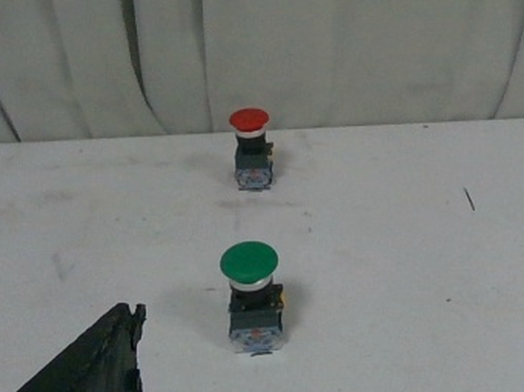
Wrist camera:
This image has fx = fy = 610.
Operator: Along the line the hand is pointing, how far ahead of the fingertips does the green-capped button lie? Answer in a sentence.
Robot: Along the gripper's pointing direction, the green-capped button lies ahead of the fingertips by 9.6 inches.
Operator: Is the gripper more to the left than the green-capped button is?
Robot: No.
